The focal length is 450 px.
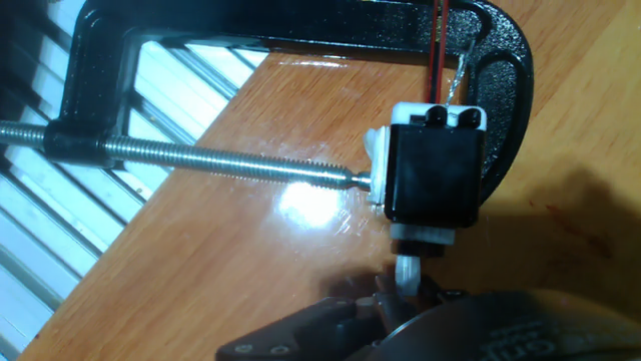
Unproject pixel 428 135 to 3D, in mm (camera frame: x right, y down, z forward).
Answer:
(47, -22, 211)

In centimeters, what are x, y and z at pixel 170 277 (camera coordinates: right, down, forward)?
(-10.3, 6.2, 30.0)

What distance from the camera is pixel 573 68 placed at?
0.975 ft

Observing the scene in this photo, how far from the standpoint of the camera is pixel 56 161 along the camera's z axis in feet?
0.947

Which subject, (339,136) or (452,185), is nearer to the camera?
(452,185)

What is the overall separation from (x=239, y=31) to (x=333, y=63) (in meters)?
0.063

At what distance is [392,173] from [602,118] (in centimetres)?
17.2

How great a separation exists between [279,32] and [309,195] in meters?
0.106

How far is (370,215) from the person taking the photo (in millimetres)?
297

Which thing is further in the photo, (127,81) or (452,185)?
(127,81)

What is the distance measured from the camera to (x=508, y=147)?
27.5 centimetres

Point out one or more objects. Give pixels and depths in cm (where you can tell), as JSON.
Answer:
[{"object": "pencil sharpener", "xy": [431, 171], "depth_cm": 21.1}, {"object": "wooden board", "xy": [200, 262], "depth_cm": 29.9}, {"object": "short pale pencil", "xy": [407, 271]}, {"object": "black C-clamp", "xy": [299, 24], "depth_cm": 28.9}]

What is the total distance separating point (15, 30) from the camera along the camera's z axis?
31.5cm

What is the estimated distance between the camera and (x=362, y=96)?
0.302 meters

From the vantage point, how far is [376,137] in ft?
0.838

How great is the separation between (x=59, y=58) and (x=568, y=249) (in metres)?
0.361

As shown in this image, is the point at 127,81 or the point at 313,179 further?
the point at 127,81

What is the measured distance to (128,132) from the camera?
0.309 m
